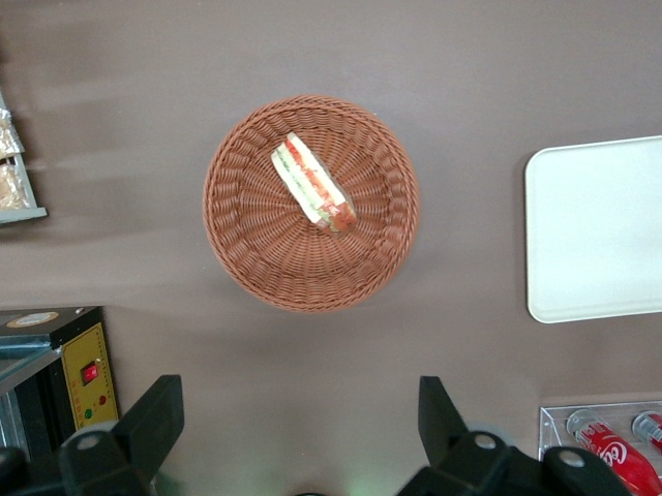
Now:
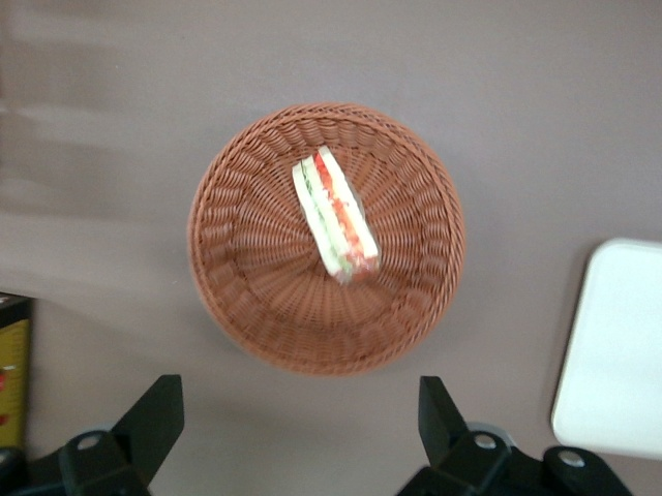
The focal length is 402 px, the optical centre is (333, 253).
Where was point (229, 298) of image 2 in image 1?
[247, 268]
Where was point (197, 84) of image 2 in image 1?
[183, 109]
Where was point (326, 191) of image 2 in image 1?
[299, 165]
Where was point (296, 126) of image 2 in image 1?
[265, 122]
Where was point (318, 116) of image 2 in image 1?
[279, 110]
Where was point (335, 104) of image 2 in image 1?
[291, 98]
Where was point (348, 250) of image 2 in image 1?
[322, 203]
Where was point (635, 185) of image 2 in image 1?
[547, 101]
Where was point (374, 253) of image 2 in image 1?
[343, 201]
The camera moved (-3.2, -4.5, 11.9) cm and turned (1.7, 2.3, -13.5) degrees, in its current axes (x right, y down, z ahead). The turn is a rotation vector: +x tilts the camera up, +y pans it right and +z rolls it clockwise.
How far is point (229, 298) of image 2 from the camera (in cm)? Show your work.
Same point in image 1: (247, 268)
Lens distortion: small
Corrected for the turn = (247, 268) rotated by (-1.7, -2.3, 13.5) degrees = (227, 257)
Parallax in y = 257 - 298 = -41 px
Pixels from centre = 257 - 253 = 4 px
Depth = (focal length * move down - pixels from centre * move ahead) / parallax = (402 * (-4.5) - 4 * 11.9) / (-41) = (-1809 - 47.6) / (-41) = -1856.6 / (-41) = 45.3 cm
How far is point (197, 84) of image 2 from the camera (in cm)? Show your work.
Same point in image 1: (183, 109)
Lens distortion: small
Corrected for the turn = (183, 109) rotated by (-1.7, -2.3, 13.5) degrees = (203, 87)
Parallax in x = 203 - 197 = 6 px, too small to triangulate
Depth by eye ≈ 45.3 cm
